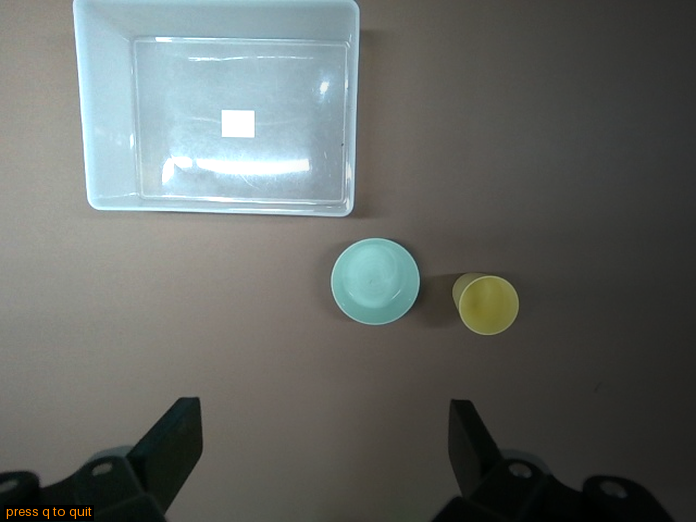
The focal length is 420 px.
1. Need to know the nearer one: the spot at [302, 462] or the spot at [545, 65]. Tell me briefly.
The spot at [545, 65], by the look of it.
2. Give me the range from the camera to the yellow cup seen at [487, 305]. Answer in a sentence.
That's 0.583 m.
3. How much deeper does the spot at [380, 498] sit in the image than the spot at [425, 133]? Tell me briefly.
Roughly 0.091 m.
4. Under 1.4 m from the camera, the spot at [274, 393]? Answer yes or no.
Yes
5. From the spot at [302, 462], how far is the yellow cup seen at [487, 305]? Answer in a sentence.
That's roughly 0.375 m.
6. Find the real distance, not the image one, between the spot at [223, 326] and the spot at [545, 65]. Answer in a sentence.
That's roughly 0.578 m.
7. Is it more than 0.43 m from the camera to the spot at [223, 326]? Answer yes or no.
Yes
